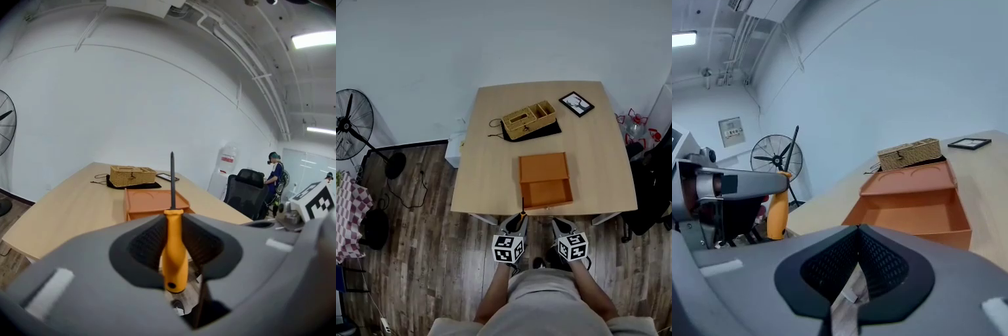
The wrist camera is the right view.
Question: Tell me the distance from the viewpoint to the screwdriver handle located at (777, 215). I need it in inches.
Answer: Around 6.3in.

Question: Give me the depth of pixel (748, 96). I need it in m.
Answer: The camera is 2.489m from pixel (748, 96).

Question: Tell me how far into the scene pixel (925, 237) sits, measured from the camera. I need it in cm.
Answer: About 15.2cm.

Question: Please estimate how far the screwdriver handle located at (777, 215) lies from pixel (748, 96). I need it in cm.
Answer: Straight line: 350.1cm.

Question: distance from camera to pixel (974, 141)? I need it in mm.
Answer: It's about 466mm away.

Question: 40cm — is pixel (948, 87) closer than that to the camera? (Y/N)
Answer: N.

